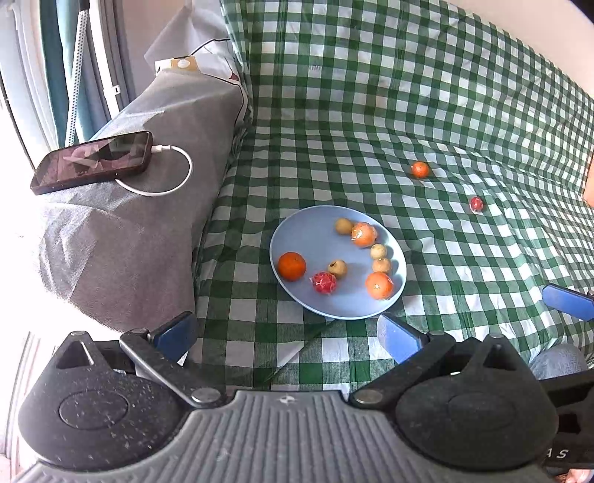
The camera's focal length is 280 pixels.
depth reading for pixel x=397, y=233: 0.440 m
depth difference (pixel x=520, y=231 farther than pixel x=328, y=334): 0.152 m
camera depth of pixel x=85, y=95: 0.531 m
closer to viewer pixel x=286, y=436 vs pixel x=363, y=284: pixel x=286, y=436
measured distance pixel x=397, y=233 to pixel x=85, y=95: 0.866 m
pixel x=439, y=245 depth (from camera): 0.429 m
